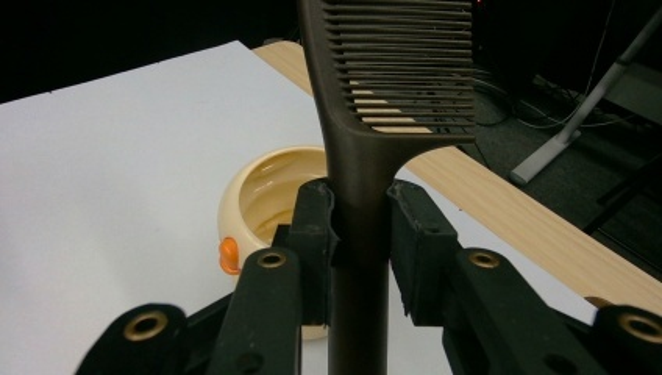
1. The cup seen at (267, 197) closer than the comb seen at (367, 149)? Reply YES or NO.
NO.
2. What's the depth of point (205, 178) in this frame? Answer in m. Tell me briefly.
From where the picture was taken, point (205, 178) is about 0.323 m away.
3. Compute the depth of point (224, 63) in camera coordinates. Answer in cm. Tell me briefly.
Point (224, 63) sits 46.4 cm from the camera.
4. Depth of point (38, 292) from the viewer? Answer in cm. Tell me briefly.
The depth of point (38, 292) is 24.0 cm.
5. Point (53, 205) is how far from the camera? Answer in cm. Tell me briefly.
The estimated depth of point (53, 205) from the camera is 29.0 cm.
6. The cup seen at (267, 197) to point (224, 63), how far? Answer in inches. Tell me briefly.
The direct distance between the cup seen at (267, 197) and point (224, 63) works out to 12.0 in.
